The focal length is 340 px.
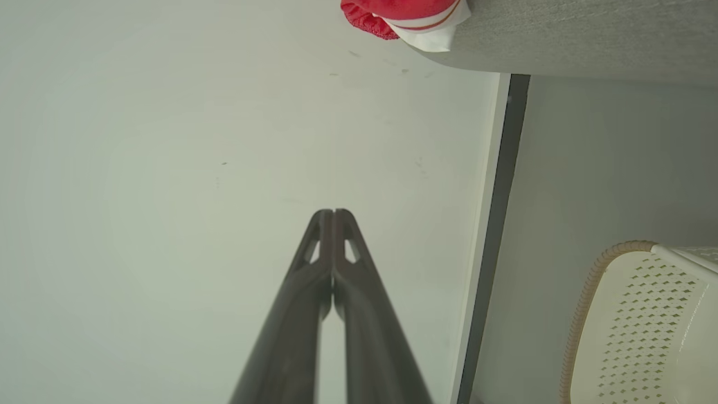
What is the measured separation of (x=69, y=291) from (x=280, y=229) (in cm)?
44.8

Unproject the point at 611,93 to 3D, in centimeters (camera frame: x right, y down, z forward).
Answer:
(38.0, -16.3, 51.7)

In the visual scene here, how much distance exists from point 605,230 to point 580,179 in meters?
0.097

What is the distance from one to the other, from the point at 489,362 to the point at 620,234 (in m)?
0.533

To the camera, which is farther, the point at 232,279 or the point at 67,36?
the point at 232,279

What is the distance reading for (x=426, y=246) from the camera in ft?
2.534

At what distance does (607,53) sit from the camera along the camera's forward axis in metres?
0.200

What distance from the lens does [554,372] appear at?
0.659 meters

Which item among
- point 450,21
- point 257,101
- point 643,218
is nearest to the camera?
point 450,21

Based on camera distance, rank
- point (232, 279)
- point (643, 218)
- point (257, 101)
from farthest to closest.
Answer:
point (232, 279) → point (257, 101) → point (643, 218)

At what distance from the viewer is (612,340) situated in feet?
1.369

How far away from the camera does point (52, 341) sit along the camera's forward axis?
69.6cm

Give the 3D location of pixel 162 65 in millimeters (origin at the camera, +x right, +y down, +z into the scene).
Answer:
(-319, -223, 542)

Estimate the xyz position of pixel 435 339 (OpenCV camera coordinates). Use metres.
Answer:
(0.203, 0.364, 0.896)

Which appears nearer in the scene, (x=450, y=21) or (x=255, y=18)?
(x=450, y=21)

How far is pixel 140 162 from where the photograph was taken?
1.952 feet

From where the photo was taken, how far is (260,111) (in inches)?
23.65

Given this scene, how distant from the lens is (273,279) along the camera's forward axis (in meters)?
0.742

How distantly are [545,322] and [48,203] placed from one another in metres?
0.976

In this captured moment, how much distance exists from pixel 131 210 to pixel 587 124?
2.698 feet

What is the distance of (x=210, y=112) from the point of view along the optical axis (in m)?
0.586

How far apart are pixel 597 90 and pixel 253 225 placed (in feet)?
2.124

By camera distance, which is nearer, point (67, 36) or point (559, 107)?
point (67, 36)
